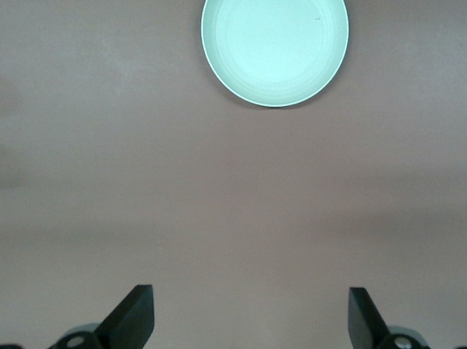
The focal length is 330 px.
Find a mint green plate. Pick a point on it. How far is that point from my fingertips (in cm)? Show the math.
Where the fingertips would meet: at (254, 294), depth: about 16.4 cm
Mint green plate: at (275, 22), depth: about 52.2 cm
Forward = object depth - fingertip depth = 52.2 - 16.4 = 35.8 cm
Right of the fingertips: about 0.9 cm
Down from the fingertips: about -29.9 cm
Distance = sqrt(forward^2 + right^2 + down^2) = sqrt(35.8^2 + 0.9^2 + (-29.9)^2) = 46.7 cm
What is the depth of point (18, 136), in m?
0.553
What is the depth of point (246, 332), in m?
0.640
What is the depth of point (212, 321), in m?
0.634
